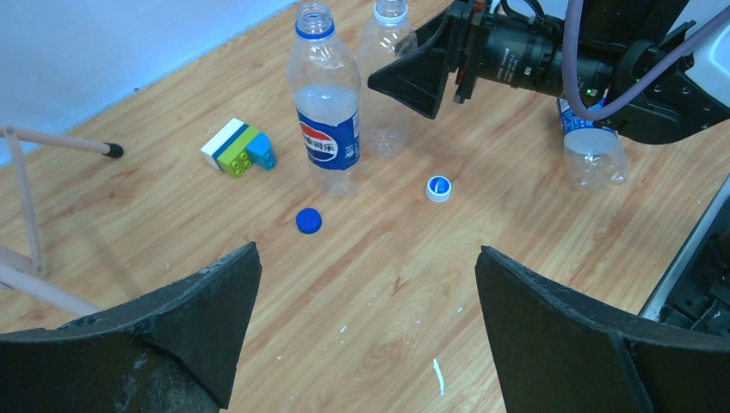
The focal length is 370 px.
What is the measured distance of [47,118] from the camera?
0.53 m

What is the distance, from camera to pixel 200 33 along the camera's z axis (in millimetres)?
610

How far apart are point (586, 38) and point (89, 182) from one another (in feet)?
1.92

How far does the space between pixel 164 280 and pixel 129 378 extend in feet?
1.32

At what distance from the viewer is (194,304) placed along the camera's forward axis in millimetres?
92

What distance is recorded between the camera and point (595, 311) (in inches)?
3.41

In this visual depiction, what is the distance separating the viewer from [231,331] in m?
0.12

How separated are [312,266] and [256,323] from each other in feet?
0.28

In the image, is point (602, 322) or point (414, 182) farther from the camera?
point (414, 182)

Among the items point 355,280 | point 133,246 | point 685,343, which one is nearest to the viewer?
point 685,343

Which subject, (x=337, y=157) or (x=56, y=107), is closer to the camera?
(x=337, y=157)

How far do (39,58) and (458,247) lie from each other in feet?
1.93

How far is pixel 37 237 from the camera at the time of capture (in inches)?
15.28

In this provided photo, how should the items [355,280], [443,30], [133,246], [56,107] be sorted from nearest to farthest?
1. [443,30]
2. [355,280]
3. [133,246]
4. [56,107]

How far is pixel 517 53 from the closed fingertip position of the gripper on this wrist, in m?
0.25

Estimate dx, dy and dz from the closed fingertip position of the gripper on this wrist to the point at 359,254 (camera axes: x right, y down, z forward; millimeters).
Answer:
(-13, 34, 282)

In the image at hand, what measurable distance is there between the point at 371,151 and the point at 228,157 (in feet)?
0.60

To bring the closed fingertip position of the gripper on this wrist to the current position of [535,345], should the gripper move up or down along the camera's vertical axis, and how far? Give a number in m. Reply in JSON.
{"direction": "down", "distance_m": 0.018}

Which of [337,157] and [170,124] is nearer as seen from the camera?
[337,157]

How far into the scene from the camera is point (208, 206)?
467 millimetres

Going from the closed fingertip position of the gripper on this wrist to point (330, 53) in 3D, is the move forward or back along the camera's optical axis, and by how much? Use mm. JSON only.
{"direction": "forward", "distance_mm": 152}

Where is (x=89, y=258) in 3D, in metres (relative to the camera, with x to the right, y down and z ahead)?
(-0.333, 0.057, 0.435)

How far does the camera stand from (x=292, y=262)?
0.43 metres

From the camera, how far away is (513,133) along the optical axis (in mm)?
515

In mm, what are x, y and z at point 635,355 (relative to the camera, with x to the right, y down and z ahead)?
(44, 25, 62)

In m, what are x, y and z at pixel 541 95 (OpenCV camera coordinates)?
(0.253, -0.170, 0.551)

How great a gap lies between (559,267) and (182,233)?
17.44 inches
